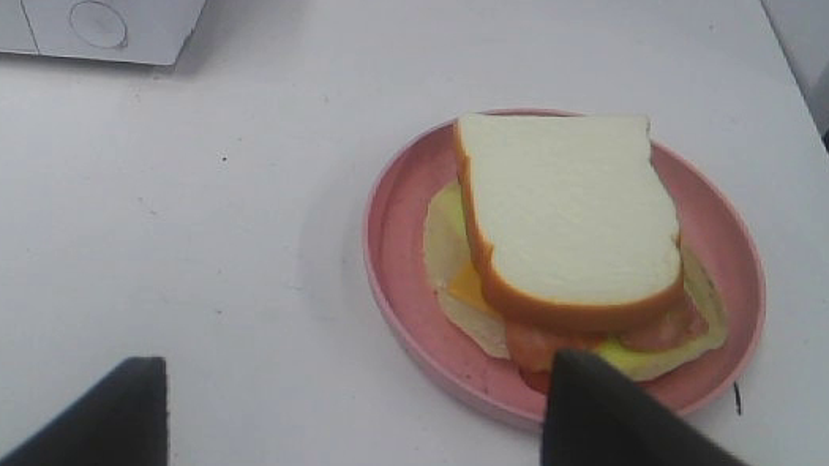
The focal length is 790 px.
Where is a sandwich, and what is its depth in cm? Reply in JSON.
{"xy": [553, 247], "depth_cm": 38.6}
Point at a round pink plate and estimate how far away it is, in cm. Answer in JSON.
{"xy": [483, 381], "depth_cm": 39.1}
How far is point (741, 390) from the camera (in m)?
0.402
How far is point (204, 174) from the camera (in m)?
0.486
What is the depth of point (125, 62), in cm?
54.7
